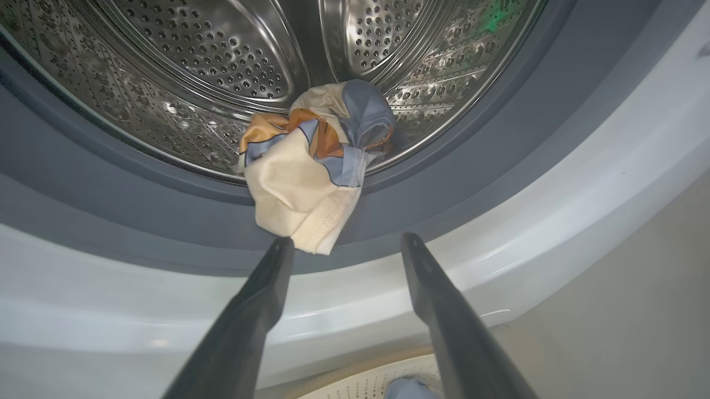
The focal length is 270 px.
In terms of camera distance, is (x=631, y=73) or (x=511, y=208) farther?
(x=511, y=208)

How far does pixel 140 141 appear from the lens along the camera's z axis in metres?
0.181

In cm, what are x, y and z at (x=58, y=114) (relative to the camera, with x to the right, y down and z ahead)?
(-15.3, -4.0, 13.5)

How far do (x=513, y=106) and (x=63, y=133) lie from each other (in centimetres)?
26.6

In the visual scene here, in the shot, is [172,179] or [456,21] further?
[456,21]

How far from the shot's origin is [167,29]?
372 millimetres

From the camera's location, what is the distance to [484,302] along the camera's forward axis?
29.1 cm

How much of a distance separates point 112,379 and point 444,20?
1.754ft

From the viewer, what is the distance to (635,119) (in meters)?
0.158

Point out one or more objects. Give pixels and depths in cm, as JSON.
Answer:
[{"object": "drum", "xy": [210, 61], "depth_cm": 41.3}, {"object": "gasket", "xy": [111, 194], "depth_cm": 13.5}]

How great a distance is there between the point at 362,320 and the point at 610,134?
0.225 metres

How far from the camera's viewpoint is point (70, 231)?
0.114m

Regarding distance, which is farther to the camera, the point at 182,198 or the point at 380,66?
the point at 380,66

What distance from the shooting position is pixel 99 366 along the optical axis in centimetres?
16.0

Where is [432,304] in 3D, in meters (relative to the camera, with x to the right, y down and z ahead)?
(0.023, 0.033, 0.079)

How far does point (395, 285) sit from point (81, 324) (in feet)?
0.693

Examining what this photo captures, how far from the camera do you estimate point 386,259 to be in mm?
203

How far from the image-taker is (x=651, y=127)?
6.49 inches
